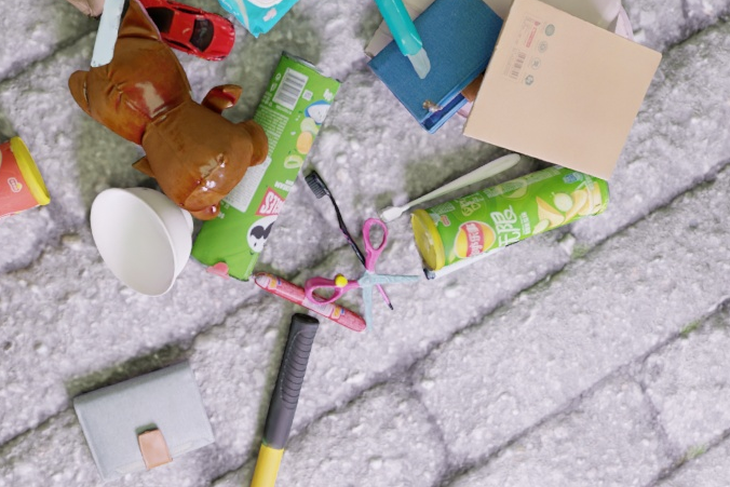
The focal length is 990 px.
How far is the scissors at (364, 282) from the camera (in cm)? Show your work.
Opposite edges: (384, 221), (304, 304)
Actual span across the line of sight: about 12.7 cm
Span in pixels = sqrt((384 - 304)^2 + (304 - 221)^2) = 115 px
Depth = focal length * actual span / span in pixels = 990 * 12.7 / 115 = 109.3 cm
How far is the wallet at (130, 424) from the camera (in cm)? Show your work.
Opposite edges: (86, 441), (203, 402)
Actual span across the line of sight: about 13.3 cm
Span in pixels = sqrt((203 - 86)^2 + (441 - 402)^2) = 123 px
Depth = focal length * actual span / span in pixels = 990 * 13.3 / 123 = 107.0 cm
